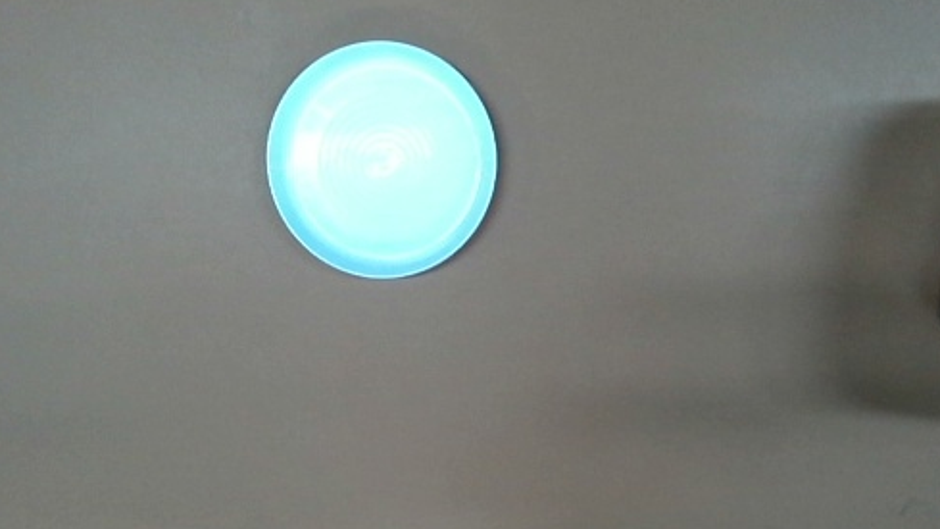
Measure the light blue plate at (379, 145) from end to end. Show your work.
Physical size ≈ 18.4 cm
Edges: (328, 54), (433, 264)
Apparent size = √((433 - 328)² + (264 - 54)²) = 235 px
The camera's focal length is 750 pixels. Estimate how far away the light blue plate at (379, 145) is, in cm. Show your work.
Depth = focal length × physical size / apparent size = 750 × 18.4 / 235 = 58.7 cm
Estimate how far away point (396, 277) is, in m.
0.629
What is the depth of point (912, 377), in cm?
62.9
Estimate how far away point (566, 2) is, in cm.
58.4
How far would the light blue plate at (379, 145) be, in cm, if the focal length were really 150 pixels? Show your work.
Depth = focal length × physical size / apparent size = 150 × 18.4 / 235 = 11.7 cm
